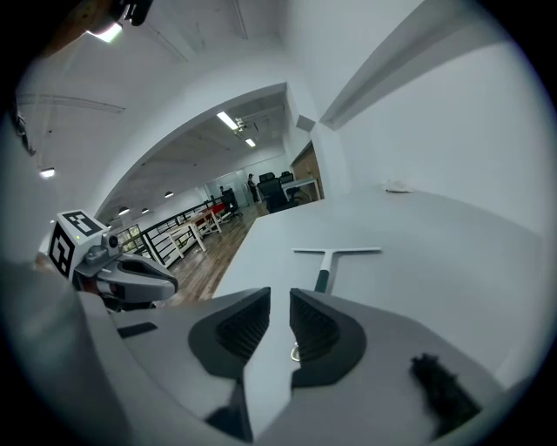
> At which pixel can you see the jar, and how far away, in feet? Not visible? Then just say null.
null
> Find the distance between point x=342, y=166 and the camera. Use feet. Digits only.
4.5
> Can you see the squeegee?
yes
